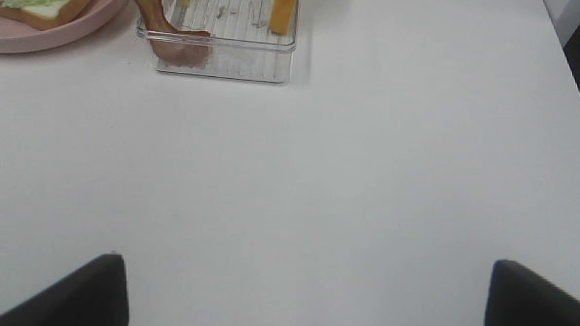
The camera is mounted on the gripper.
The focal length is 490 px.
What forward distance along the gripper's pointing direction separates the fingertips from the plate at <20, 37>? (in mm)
Moving straight along its axis, the tool tip reaches the level of the plate at <20, 37> after 325 millimetres.
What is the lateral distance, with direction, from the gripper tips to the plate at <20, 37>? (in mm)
Relative to the jaws, the side-to-side position of the plate at <20, 37> is 236 millimetres to the left.
